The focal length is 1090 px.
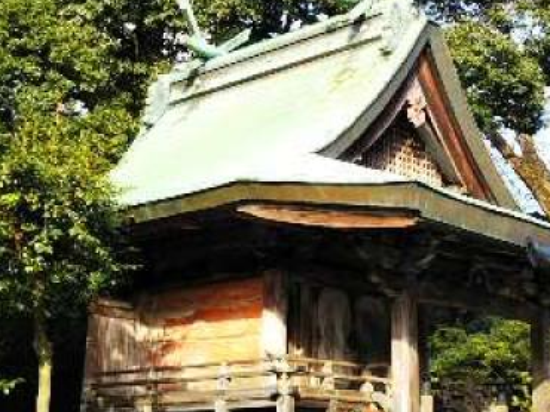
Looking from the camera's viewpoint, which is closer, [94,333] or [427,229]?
[427,229]

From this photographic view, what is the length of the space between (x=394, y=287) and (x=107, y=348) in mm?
4849

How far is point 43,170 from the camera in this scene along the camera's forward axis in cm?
1332

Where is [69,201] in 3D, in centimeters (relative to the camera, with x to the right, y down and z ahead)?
(-253, -6, 1346)

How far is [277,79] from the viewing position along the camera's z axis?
1912 cm

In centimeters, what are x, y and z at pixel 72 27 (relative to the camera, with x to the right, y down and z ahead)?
(-417, -366, 2235)

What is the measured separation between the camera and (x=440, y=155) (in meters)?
17.4

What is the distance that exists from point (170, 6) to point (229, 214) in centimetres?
1153

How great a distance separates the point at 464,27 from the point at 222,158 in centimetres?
1096

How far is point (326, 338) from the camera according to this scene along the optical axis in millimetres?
15375

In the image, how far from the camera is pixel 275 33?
26884mm

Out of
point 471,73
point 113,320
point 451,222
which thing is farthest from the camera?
point 471,73

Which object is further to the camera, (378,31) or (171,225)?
(378,31)

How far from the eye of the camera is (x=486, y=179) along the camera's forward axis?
58.1ft

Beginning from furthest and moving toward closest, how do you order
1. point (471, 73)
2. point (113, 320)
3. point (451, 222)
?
point (471, 73) > point (113, 320) > point (451, 222)

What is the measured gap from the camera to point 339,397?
46.9 feet

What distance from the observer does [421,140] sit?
17.3m

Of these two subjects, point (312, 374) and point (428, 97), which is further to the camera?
point (428, 97)

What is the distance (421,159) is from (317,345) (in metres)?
3.83

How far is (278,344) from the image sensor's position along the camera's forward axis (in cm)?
1403

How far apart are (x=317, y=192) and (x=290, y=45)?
23.5 feet

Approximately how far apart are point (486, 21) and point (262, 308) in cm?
1448

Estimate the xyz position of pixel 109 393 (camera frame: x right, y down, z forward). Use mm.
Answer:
(-2373, 2678, 15827)
